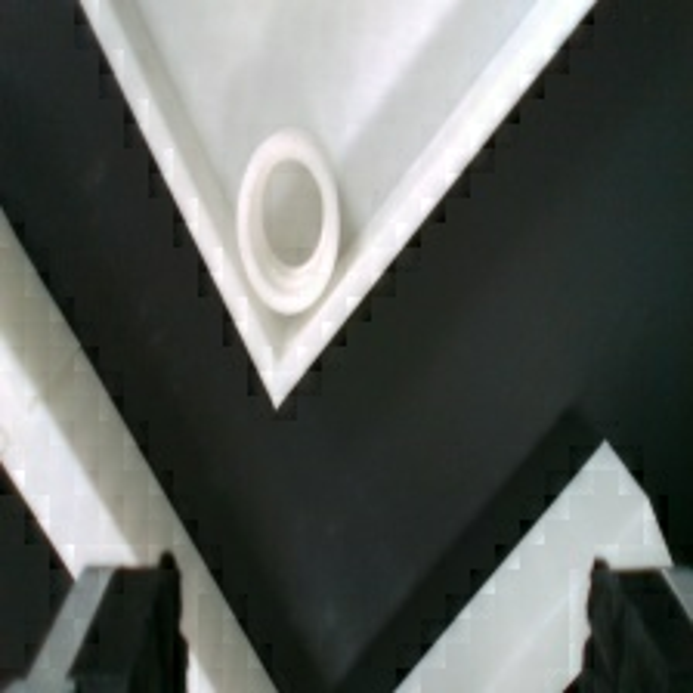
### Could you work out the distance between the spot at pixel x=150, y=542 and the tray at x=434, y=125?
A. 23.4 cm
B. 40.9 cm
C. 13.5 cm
C. 13.5 cm

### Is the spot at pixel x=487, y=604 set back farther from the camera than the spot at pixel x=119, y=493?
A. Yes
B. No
A. Yes

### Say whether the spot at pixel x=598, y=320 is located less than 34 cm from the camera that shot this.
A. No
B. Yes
B. Yes

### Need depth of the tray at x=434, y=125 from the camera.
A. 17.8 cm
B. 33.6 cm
A. 17.8 cm

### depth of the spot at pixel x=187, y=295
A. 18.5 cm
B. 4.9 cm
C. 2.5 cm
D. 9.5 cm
A. 18.5 cm

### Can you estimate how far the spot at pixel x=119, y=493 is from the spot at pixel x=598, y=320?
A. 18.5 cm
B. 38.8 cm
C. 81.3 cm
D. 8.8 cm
A. 18.5 cm

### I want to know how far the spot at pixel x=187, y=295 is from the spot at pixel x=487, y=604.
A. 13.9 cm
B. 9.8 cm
A. 13.9 cm

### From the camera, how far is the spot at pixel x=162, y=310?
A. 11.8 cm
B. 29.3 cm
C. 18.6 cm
C. 18.6 cm

